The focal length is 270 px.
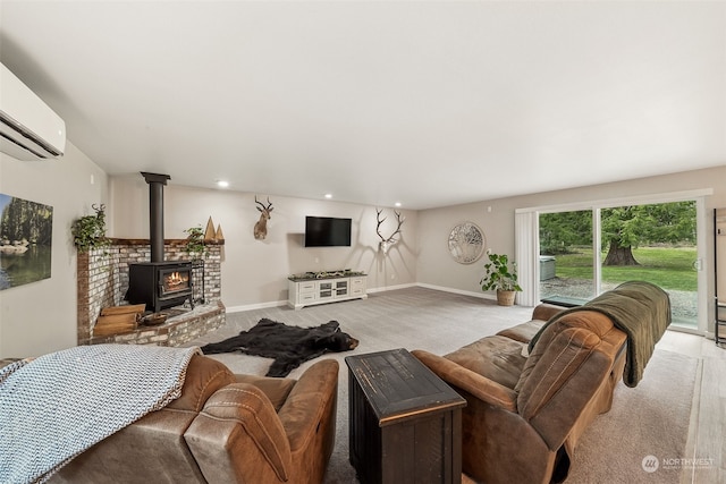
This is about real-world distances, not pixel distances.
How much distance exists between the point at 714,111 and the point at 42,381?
3.97 m

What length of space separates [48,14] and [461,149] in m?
2.92

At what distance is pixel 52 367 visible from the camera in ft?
2.42

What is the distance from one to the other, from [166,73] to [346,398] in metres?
2.63

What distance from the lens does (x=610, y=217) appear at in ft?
14.4

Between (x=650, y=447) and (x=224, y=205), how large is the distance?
5.81m

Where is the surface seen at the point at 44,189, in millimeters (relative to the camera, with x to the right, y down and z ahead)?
(-2527, -414, 2107)

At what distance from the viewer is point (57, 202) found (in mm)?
2301

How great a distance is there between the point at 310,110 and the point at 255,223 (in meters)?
3.69

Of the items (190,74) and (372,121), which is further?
(372,121)

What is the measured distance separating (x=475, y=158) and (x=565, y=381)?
2.54 m

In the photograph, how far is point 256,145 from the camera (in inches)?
107

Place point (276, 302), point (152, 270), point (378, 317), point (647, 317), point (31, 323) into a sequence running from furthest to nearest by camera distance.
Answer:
point (276, 302)
point (378, 317)
point (152, 270)
point (31, 323)
point (647, 317)

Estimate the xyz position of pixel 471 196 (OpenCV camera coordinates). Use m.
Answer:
(2.27, -0.95, 5.56)

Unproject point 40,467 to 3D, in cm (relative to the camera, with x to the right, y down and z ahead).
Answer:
(-82, 58, 68)

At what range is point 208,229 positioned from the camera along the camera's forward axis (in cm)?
466

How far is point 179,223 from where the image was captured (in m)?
4.54

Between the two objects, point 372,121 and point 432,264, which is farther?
point 432,264

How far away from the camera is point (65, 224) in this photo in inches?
96.3

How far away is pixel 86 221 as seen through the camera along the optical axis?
8.69 feet

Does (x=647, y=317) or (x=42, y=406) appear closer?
(x=42, y=406)

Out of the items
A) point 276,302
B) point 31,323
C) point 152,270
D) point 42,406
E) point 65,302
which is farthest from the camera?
point 276,302

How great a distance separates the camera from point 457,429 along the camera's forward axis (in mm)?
1197
